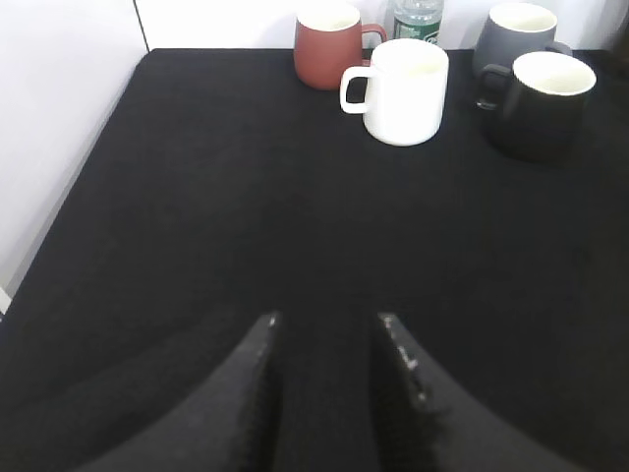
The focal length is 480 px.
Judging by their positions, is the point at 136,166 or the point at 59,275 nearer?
the point at 59,275

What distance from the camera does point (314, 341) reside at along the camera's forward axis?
37.6cm

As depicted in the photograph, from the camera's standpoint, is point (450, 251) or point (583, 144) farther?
point (583, 144)

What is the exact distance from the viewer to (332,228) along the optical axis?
458 mm

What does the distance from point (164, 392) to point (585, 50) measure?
708 millimetres

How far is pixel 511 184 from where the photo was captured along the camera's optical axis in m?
0.50

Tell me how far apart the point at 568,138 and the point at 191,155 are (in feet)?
1.33

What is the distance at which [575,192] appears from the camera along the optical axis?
1.602 feet

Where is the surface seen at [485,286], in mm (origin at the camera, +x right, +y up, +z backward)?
(144, -57, -411)

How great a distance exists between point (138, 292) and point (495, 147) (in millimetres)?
401

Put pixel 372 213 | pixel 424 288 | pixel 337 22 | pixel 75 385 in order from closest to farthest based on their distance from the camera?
pixel 75 385 → pixel 424 288 → pixel 372 213 → pixel 337 22

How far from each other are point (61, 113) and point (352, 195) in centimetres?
37.2

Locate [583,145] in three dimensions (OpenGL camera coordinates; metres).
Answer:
(0.297, 0.083, -0.541)

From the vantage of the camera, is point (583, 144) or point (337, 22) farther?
point (337, 22)

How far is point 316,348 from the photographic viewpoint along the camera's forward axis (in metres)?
0.37

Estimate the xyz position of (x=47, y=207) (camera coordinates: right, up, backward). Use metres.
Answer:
(-0.324, 0.014, -0.592)

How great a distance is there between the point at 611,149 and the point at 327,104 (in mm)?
324

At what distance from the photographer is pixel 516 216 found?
46.6cm

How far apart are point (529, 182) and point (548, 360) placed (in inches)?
7.95

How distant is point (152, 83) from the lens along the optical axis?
642 millimetres

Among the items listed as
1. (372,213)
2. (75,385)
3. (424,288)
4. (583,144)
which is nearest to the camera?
(75,385)

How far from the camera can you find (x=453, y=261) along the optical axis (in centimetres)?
42.9

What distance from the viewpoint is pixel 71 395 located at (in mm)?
349
